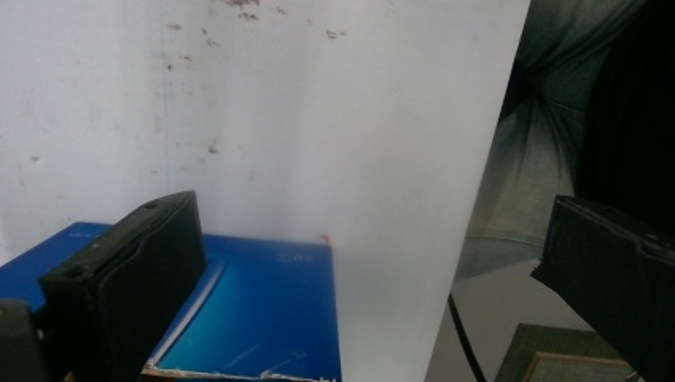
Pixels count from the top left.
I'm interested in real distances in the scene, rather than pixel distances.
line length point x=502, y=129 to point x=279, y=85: 347 millimetres
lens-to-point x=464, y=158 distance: 326 millimetres
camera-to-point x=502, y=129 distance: 491 millimetres
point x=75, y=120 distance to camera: 292 millimetres
